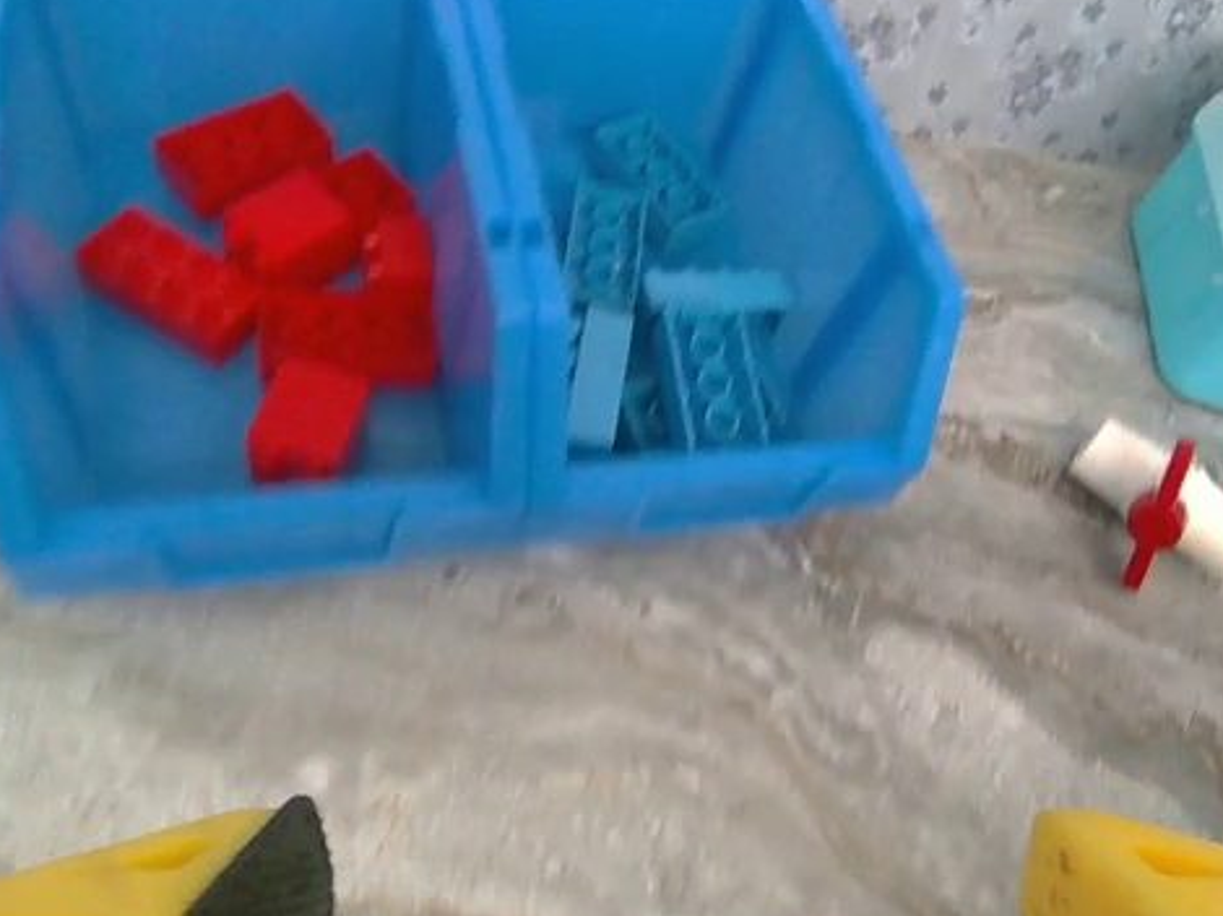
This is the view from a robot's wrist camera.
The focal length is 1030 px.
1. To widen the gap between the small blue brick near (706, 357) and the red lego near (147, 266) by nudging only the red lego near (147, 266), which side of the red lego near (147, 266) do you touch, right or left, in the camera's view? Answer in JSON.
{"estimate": "right"}
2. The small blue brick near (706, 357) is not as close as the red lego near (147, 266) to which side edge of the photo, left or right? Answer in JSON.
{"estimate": "left"}
